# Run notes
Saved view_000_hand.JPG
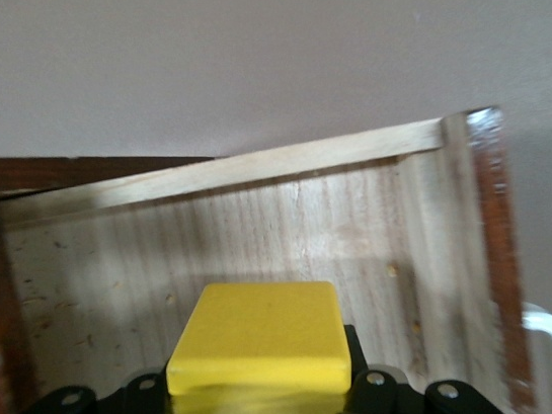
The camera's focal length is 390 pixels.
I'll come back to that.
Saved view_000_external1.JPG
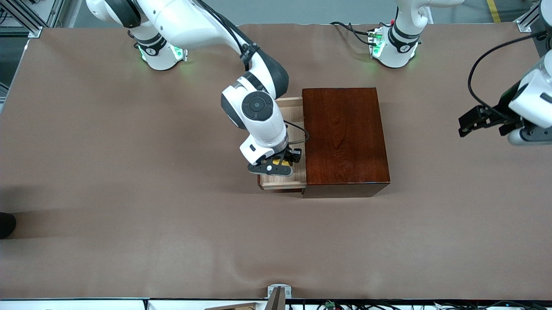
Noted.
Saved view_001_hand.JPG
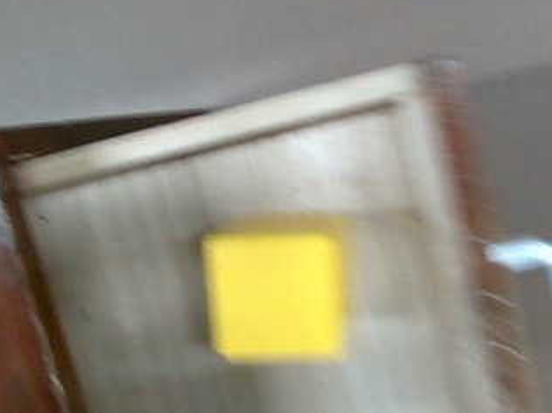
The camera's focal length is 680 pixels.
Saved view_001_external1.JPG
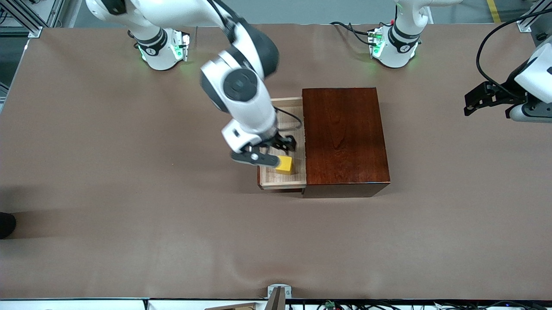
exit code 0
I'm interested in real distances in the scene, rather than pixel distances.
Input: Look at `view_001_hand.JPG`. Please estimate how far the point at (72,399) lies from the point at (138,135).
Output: The distance is about 9.5 cm.
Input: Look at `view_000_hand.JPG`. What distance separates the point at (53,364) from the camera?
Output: It's roughly 17.0 cm from the lens.
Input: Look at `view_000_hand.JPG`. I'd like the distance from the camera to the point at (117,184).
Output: Its depth is about 14.7 cm.
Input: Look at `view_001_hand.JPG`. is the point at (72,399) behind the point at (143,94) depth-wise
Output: no
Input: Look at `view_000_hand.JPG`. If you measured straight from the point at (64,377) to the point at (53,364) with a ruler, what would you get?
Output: My estimate is 0.8 cm.
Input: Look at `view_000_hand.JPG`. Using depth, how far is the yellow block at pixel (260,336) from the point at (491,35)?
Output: Roughly 26.2 cm.
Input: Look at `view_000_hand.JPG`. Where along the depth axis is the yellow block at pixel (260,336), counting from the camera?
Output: Close to 12.2 cm.
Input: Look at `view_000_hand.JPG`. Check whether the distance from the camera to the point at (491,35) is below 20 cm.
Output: no
